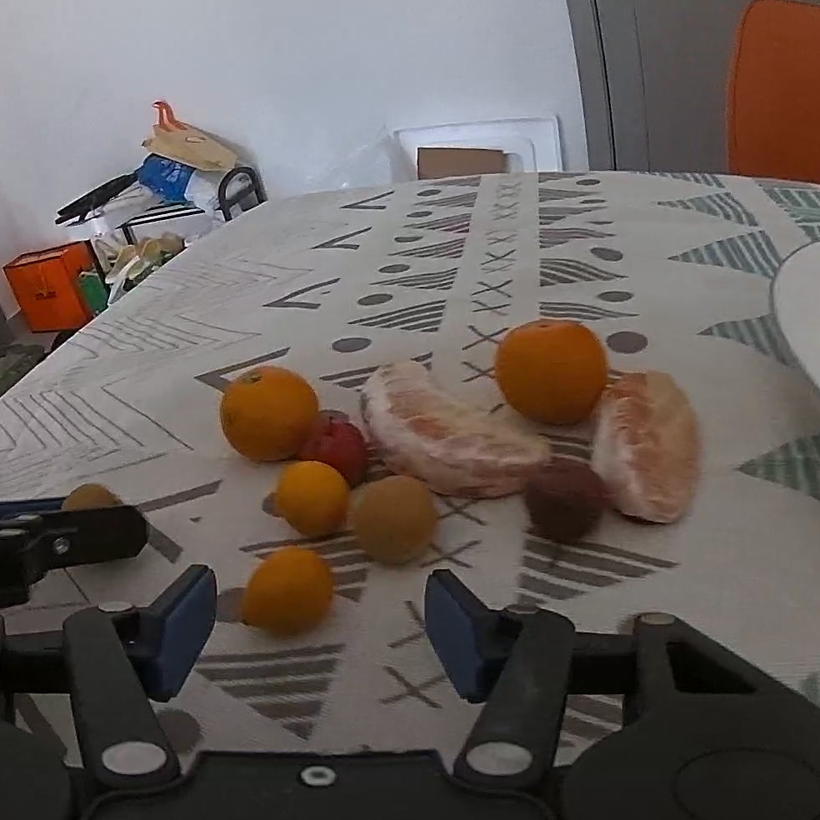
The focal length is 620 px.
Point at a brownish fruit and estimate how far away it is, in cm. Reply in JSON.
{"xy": [395, 519], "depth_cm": 18.1}
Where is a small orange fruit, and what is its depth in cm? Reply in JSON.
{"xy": [289, 590], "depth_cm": 17.0}
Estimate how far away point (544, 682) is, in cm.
7.1
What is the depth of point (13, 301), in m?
2.464
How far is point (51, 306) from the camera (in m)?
2.308
